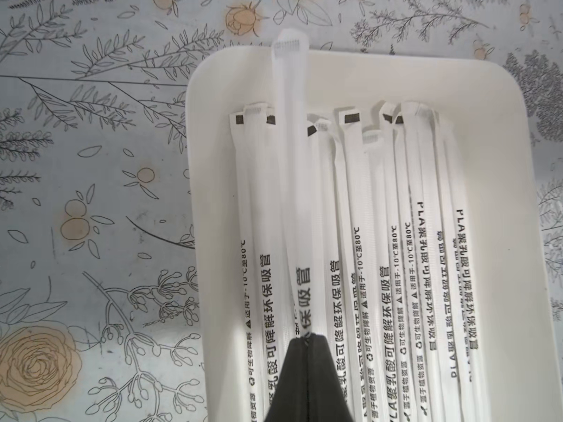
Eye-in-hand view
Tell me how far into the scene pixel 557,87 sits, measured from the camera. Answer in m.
~0.178 meters
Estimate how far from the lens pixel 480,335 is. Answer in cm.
~15.0 centimeters
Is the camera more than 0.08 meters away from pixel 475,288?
Yes
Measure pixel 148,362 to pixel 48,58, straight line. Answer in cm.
~15.7 centimeters
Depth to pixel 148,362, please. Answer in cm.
~13.2 centimeters
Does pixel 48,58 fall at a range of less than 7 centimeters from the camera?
No
